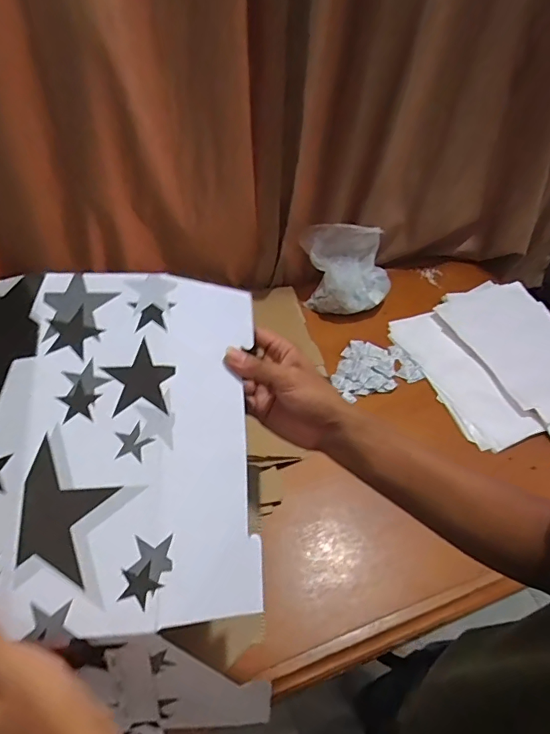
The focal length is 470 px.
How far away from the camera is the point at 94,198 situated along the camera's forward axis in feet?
2.798

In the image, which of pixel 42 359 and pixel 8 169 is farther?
pixel 8 169

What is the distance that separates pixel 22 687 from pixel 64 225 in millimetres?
805

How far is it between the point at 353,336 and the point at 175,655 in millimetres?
873

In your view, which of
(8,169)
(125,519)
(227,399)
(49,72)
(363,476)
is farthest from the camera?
(8,169)

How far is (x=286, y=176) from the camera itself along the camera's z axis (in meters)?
0.911

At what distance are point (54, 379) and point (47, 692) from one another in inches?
8.26

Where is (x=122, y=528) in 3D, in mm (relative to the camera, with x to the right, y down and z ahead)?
(-112, 118, 344)

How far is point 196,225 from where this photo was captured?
928 millimetres

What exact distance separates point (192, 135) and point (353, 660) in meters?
0.877

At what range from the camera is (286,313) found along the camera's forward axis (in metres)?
1.100

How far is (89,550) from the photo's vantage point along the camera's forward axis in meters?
0.338

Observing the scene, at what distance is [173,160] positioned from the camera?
2.724ft

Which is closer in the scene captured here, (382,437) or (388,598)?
(382,437)

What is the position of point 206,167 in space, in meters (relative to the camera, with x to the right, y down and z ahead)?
(-0.127, -0.367, 0.864)

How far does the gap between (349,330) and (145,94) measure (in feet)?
2.097

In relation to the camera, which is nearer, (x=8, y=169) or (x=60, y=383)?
(x=60, y=383)

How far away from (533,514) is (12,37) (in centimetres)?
85.5

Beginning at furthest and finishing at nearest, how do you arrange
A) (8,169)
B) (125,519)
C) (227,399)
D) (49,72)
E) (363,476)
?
(8,169), (49,72), (363,476), (227,399), (125,519)

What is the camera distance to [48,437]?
0.360 metres

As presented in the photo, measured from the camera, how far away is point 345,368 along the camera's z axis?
3.289 ft

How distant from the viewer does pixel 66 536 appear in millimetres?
340

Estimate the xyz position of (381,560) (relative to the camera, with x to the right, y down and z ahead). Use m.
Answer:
(0.171, 0.311, 0.752)
